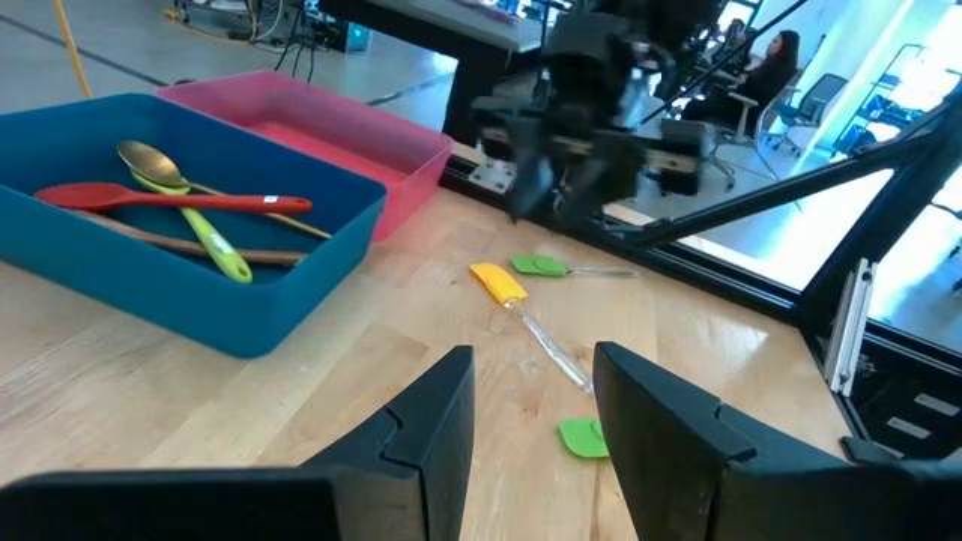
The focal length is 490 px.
(1) If the gold spoon at 142,157 were spun around to face directly toward the yellow spatula at 505,290, which side of the picture would it be facing, left or right?
Solution: Right.
(2) If the column index for the green spatula at 543,265 were accidentally copied from the gold spoon at 142,157, would it be too large or too small, with columns numbered left to right?
Solution: Too small.
(3) Answer false or true: in the wrist camera view, the gripper is to the right of the green spatula at 543,265.
Solution: False.
